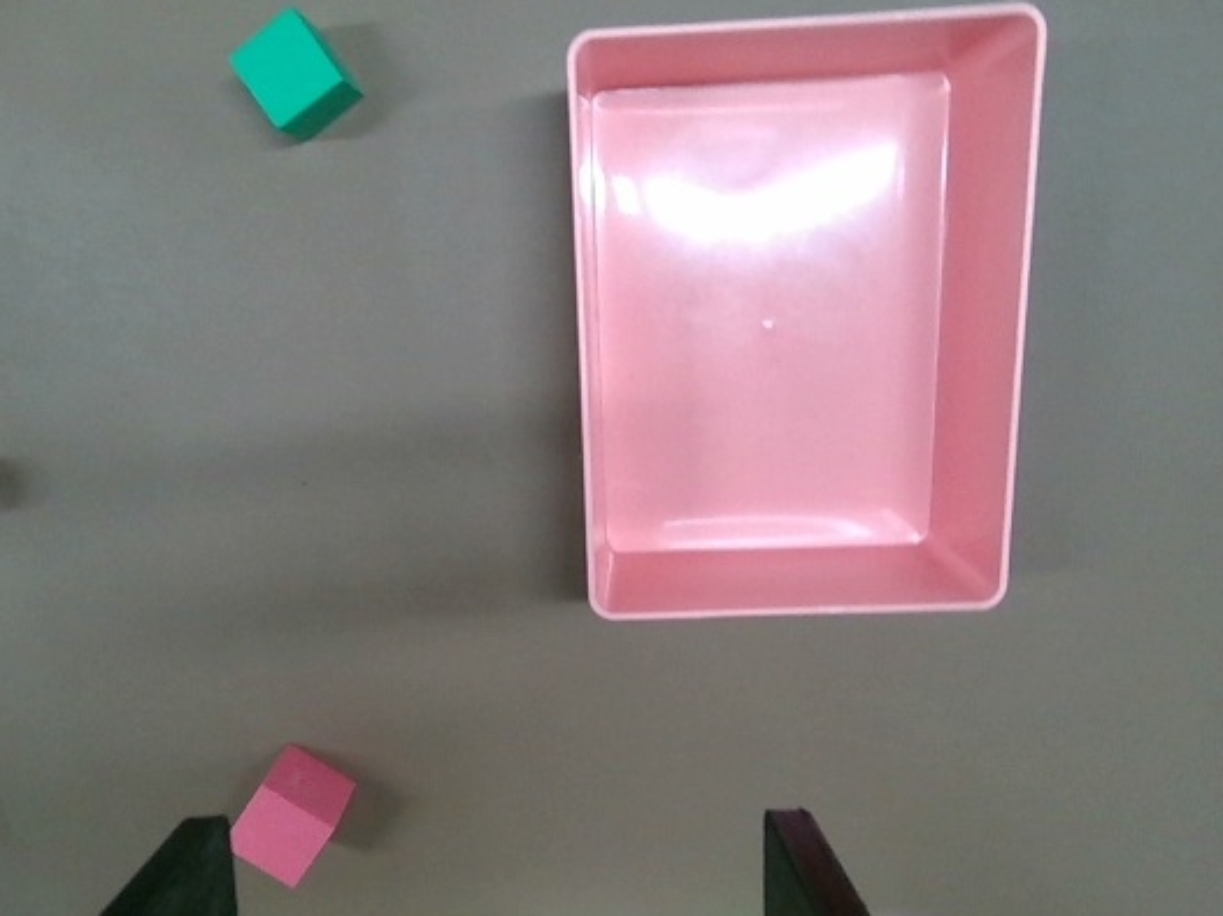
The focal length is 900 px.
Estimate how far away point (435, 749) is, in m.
0.666
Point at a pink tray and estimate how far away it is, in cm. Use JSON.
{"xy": [803, 191], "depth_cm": 55.8}
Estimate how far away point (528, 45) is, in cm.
54.8
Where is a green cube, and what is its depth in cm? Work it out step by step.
Location: (303, 87)
Edges: (258, 103), (328, 50)
Size in the image = √((328 - 258)² + (103 - 50)²) = 88 px
Physical size ≈ 5.1 cm
Depth = focal length · physical size / size in the image = 900 · 5.1 / 88 = 52.2 cm
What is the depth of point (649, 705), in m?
0.649
